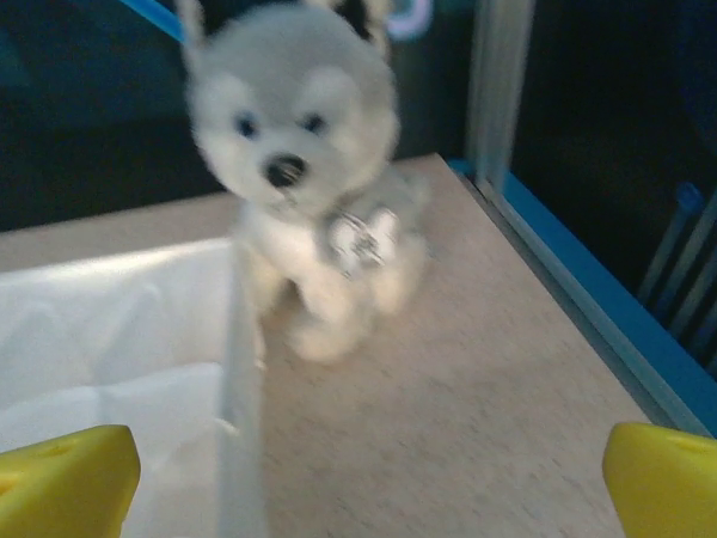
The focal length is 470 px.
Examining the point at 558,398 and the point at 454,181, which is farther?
the point at 454,181

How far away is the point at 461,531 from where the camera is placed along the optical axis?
0.801 ft

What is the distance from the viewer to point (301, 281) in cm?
31.0

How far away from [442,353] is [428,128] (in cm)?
29.8

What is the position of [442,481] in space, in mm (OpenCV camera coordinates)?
(48, 122, 265)

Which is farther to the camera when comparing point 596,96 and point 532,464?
point 596,96

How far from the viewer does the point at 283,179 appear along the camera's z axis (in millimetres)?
235

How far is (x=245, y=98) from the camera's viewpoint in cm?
23.3

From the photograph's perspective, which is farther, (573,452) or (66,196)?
(66,196)

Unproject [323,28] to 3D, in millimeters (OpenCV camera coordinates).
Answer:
(-18, -121, 235)

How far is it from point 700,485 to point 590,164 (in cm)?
38.6

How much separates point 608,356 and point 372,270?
0.189m

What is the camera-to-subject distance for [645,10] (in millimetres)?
313

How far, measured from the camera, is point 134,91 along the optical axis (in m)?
0.443

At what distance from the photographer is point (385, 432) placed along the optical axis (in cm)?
29.1

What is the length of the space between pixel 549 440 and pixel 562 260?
20.6cm

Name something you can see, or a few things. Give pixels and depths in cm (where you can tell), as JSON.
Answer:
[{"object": "speckled beige worktop", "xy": [457, 402], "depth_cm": 30.4}, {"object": "white box wall", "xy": [236, 378]}, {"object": "grey-and-white plush husky dog", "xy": [294, 163], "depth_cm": 23.3}]

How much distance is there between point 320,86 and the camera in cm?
22.9
